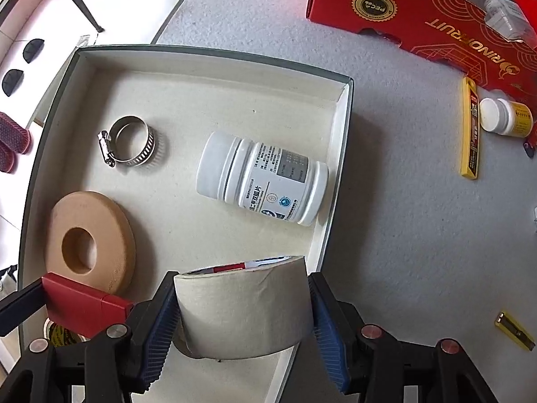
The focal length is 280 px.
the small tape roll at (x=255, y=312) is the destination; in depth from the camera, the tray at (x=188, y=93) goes closer
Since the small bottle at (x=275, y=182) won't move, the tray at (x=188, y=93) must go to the right in the image to meet it.
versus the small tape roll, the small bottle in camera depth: farther
